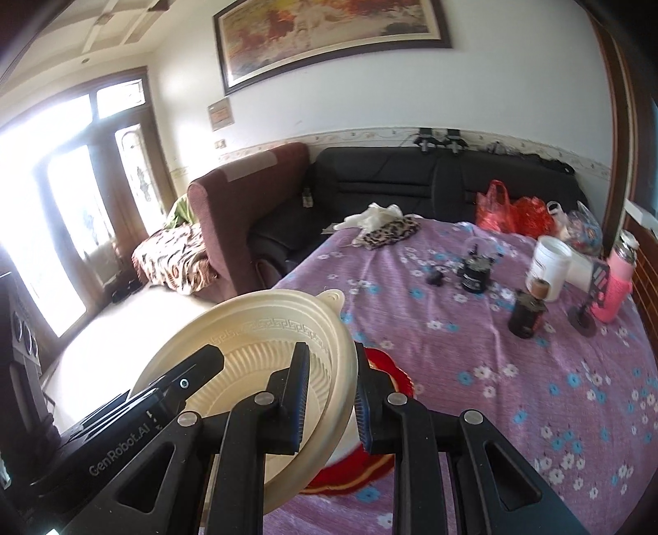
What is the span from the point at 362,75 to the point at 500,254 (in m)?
1.554

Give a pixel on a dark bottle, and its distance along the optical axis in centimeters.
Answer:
[527, 313], 29.5 centimeters

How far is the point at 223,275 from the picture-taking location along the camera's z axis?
1.482 meters

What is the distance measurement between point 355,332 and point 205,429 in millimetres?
343

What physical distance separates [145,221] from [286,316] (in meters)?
3.306

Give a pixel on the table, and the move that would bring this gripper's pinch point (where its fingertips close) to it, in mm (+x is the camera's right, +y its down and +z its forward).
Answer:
(514, 391), offset (259, 110, 121)

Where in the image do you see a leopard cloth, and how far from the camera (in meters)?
(391, 233), 0.610 meters

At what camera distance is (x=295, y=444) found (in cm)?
6.4

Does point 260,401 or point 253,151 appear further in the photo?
point 253,151

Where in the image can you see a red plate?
(398,374)

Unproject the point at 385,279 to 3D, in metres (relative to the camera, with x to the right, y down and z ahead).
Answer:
(0.123, -0.011, 0.499)

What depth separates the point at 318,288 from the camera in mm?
499

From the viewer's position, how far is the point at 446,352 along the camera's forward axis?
33.6 cm

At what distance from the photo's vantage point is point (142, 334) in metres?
1.610

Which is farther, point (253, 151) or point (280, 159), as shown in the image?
point (253, 151)

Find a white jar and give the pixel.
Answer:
[549, 268]

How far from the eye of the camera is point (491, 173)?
1.085 metres

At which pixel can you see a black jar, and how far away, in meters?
(475,276), 0.405 meters

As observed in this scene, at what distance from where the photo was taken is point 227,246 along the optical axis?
1350 mm

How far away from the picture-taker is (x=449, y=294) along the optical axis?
43.3cm

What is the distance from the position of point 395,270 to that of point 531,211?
945mm

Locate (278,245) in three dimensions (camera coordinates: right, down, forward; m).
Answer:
(-0.257, -0.216, 1.375)

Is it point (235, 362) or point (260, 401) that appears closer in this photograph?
point (260, 401)
